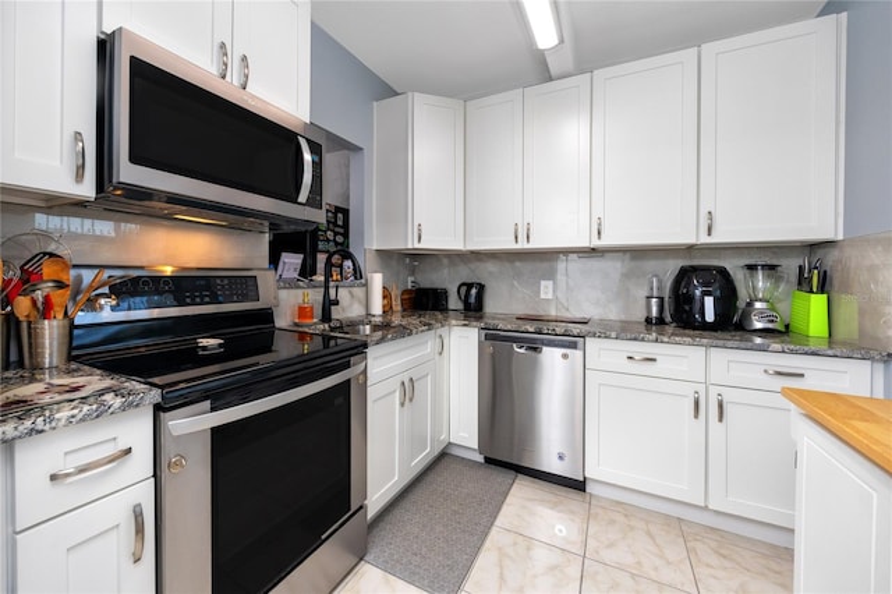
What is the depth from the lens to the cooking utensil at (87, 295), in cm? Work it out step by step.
Opposite edges: (105, 270), (69, 318)
Actual size parallel to the image plane ~ 17.9 cm
Size in the image = sqrt((105 - 69)**2 + (318 - 270)**2) = 60 px
Focal length ~ 360 px
Depth = focal length * actual size / size in the image = 360 * 17.9 / 60 = 107.4 cm
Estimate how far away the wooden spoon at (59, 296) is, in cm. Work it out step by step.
Opposite edges: (56, 256), (57, 319)
Actual size parallel to the image plane ~ 17.5 cm
Size in the image = sqrt((57 - 56)**2 + (319 - 256)**2) = 63 px
Depth = focal length * actual size / size in the image = 360 * 17.5 / 63 = 100.0 cm
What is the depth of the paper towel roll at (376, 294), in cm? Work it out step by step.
Opposite edges: (374, 272), (374, 316)
Actual size parallel to the image plane ~ 28.5 cm
Size in the image = 316 - 272 = 44 px
Depth = focal length * actual size / size in the image = 360 * 28.5 / 44 = 233.2 cm
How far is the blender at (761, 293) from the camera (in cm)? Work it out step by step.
Opposite edges: (762, 262), (761, 331)
Actual size parallel to the image plane ~ 36.2 cm
Size in the image = sqrt((762 - 761)**2 + (331 - 262)**2) = 69 px
Depth = focal length * actual size / size in the image = 360 * 36.2 / 69 = 188.9 cm
